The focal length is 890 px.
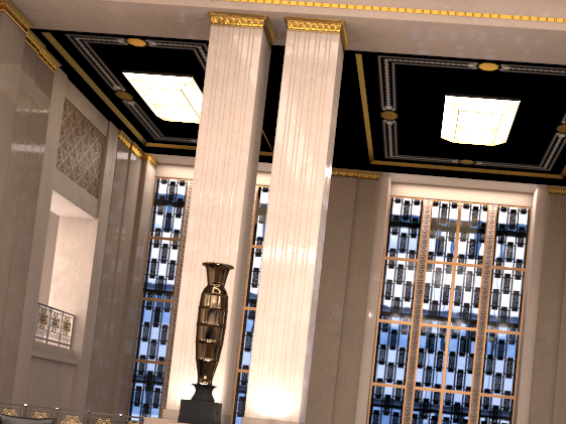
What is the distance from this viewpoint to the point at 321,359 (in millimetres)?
17770

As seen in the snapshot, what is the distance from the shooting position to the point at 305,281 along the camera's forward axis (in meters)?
11.4

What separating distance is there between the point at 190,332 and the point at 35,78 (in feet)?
16.9

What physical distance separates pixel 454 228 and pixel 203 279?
8.53m

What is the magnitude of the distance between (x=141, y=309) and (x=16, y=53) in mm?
7363

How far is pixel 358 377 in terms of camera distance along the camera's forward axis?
1761 centimetres

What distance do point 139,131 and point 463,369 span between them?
812 cm

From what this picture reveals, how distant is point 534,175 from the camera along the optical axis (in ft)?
58.6

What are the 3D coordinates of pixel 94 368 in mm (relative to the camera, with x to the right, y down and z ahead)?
(-3636, 3005, 17128)

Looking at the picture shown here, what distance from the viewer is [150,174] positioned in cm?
1954

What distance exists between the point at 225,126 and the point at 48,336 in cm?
677

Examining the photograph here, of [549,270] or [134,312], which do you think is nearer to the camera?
[549,270]

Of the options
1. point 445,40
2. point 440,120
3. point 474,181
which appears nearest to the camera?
point 445,40

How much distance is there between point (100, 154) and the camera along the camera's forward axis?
17.2 meters

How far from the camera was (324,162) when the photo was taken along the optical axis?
11729 mm

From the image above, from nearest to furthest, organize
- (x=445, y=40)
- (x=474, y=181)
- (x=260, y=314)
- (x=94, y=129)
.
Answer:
(x=260, y=314) → (x=445, y=40) → (x=94, y=129) → (x=474, y=181)

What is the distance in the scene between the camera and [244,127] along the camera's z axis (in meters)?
12.0

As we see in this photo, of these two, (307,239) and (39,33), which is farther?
(39,33)

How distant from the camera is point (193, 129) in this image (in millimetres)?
17850

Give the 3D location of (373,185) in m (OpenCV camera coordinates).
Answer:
(1.87, -0.53, 18.54)

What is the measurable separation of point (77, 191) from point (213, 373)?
7.09 metres

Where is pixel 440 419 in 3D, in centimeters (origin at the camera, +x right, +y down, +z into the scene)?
(323, 424, 1776)

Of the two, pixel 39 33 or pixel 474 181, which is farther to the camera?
pixel 474 181
